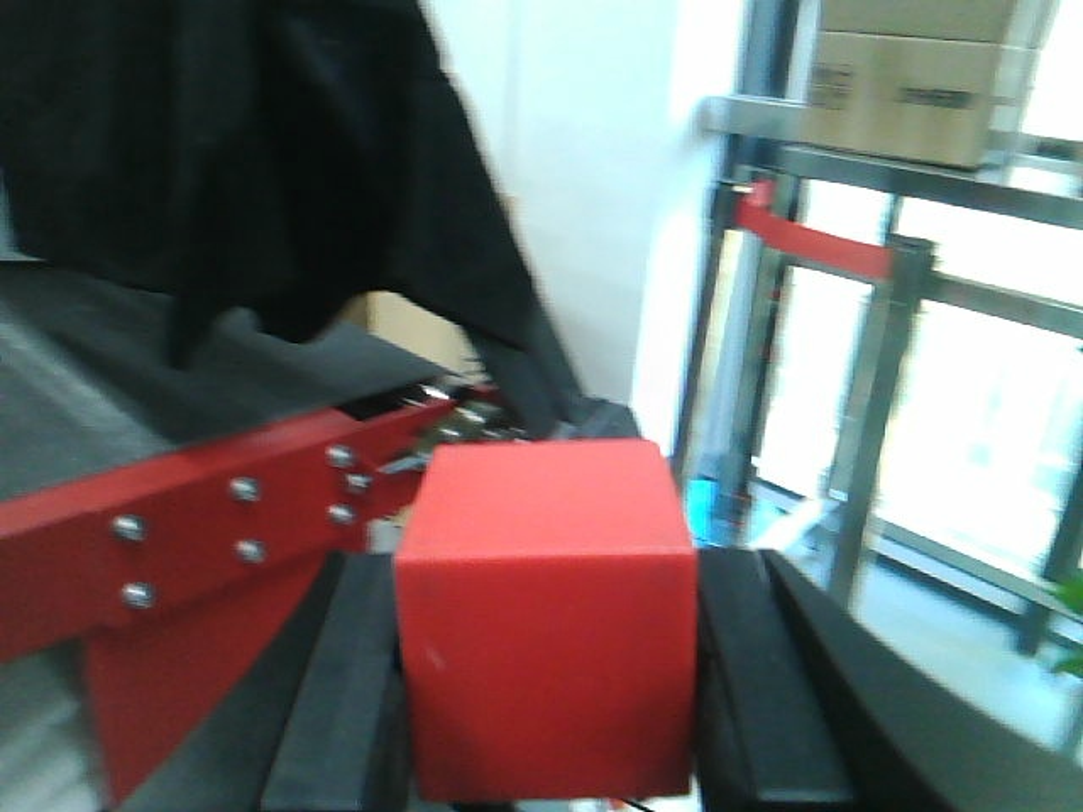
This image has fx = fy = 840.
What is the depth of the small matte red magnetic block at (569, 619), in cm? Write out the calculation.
True size ≈ 3.2 cm
Endpoints: (397, 623), (697, 617)
Size in pixels = √((697 - 397)² + (623 - 617)²) = 300 px
Distance from the camera = focal length × true size / size in pixels = 840 × 3.2 / 300 = 9.0 cm
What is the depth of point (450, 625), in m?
0.089
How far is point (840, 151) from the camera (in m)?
1.135
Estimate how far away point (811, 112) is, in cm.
112.8
